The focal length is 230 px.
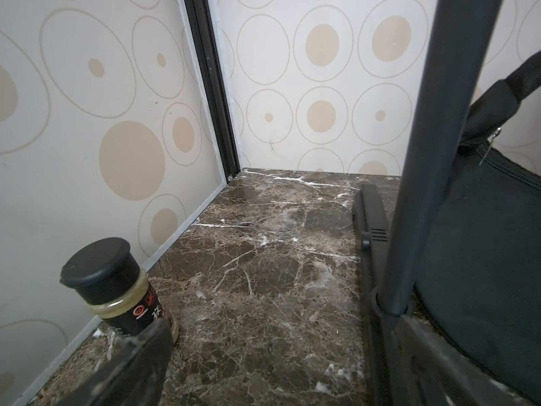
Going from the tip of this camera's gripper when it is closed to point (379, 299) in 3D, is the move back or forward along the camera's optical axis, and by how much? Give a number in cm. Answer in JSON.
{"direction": "forward", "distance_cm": 7.7}

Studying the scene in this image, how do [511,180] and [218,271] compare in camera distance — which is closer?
[511,180]

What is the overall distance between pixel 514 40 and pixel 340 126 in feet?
0.88

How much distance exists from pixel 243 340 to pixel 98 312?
0.12 meters

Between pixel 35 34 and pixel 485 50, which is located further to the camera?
pixel 35 34

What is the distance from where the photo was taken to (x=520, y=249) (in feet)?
0.57

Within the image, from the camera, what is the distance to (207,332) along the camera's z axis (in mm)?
222

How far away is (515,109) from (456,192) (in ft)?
0.24

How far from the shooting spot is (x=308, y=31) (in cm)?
38.5

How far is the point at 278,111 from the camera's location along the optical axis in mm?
472

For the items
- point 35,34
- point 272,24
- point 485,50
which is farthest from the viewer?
point 272,24

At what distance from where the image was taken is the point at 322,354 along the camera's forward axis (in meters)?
0.19

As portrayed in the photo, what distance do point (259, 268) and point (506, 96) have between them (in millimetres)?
263

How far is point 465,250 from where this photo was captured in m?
0.19

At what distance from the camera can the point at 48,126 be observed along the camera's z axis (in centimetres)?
24.4

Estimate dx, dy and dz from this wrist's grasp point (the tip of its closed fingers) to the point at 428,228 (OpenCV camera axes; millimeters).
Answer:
(82, -37, 27)

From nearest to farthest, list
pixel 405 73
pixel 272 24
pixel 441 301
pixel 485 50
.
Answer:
pixel 485 50, pixel 441 301, pixel 405 73, pixel 272 24

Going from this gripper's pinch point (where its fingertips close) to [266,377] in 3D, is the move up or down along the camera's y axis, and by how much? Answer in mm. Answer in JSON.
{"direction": "down", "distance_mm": 82}

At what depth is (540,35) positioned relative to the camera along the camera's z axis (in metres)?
0.30

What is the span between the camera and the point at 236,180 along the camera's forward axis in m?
0.48

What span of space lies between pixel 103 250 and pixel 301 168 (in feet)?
1.34

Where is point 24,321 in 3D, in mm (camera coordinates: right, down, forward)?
(-238, 108, 238)

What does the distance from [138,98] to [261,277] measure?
291 millimetres

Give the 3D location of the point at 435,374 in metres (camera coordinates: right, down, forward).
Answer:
(0.053, 0.051, 0.069)

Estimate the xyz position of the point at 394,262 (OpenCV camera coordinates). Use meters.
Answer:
(0.081, 0.036, 0.144)

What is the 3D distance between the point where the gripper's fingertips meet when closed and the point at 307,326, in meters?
0.13
